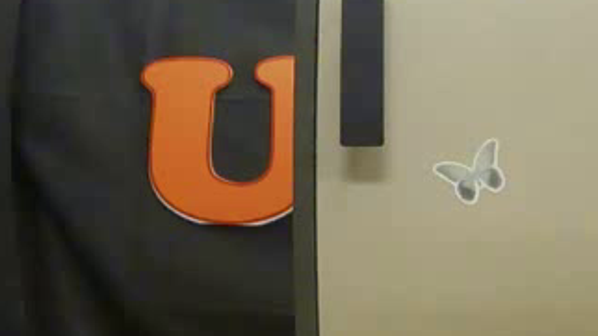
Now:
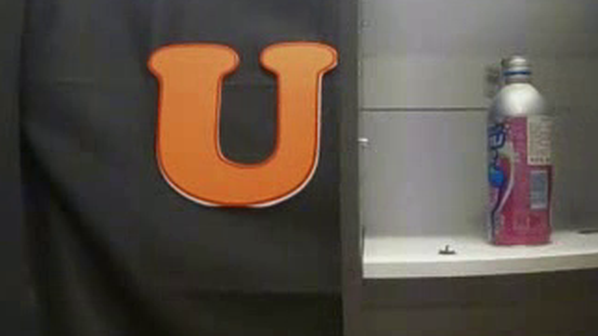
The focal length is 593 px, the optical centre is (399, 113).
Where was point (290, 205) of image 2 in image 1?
[283, 223]
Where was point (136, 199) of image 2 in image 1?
[128, 215]
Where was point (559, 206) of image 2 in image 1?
hidden
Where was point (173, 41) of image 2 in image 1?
[167, 54]
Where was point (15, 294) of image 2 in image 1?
[6, 307]
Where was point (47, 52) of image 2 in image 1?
[41, 65]
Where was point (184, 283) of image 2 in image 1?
[175, 301]
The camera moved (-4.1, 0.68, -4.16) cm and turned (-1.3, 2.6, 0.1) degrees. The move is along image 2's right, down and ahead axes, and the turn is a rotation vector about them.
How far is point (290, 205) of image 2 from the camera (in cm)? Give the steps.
In image 1: (283, 223)
Lens distortion: too large to triangulate
Depth ≈ 84.4 cm
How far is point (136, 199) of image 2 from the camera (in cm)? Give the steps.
In image 1: (128, 215)
Lens distortion: too large to triangulate
Depth ≈ 84.0 cm
